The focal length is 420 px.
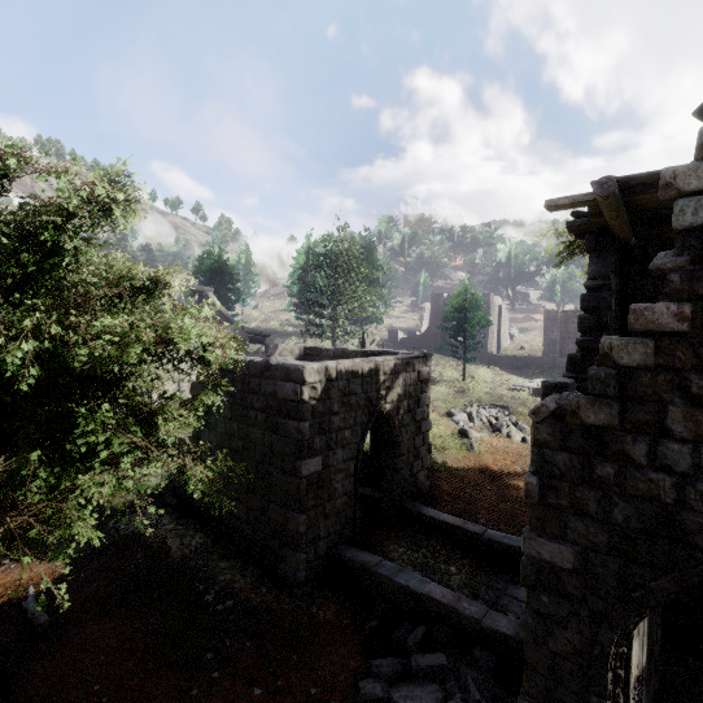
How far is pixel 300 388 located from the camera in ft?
30.3

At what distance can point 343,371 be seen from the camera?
1028 cm

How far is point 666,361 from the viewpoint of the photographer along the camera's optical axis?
5.25m

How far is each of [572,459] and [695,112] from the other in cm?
456

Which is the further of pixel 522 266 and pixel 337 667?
pixel 522 266

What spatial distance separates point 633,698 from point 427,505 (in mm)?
7763

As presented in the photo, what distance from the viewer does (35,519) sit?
4.43m

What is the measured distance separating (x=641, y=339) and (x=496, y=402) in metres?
22.7

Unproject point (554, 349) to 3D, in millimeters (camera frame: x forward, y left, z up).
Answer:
(38151, -18179, 228)

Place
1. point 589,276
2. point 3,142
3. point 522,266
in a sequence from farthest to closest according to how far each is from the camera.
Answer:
point 522,266, point 589,276, point 3,142

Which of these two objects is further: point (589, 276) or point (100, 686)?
point (589, 276)

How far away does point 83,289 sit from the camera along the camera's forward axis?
657 centimetres

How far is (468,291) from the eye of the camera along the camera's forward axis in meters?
30.9

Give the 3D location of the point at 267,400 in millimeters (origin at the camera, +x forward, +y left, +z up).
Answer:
(9937, 2028, -1157)

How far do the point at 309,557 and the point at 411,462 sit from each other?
4.67 m

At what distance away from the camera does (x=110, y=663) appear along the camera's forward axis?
24.0 feet

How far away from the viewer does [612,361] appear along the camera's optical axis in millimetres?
5531

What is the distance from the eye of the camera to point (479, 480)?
1605 centimetres

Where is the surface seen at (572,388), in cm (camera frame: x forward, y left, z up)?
(708, -366, -60)

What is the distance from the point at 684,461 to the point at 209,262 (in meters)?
37.7

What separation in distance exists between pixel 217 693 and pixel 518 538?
25.2ft

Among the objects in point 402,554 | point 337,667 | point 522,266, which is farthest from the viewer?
point 522,266

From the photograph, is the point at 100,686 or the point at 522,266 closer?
the point at 100,686
